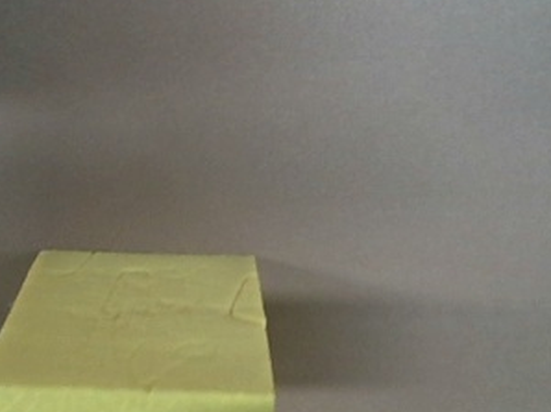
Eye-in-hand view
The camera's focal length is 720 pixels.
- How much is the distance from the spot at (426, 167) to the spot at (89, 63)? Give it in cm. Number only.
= 9.1
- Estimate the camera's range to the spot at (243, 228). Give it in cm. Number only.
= 19.4
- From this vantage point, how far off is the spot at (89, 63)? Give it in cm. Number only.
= 17.5
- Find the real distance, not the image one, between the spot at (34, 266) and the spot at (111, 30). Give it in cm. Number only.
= 6.5
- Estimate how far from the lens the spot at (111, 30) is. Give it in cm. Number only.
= 17.2
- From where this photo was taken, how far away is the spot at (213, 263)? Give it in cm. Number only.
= 19.2
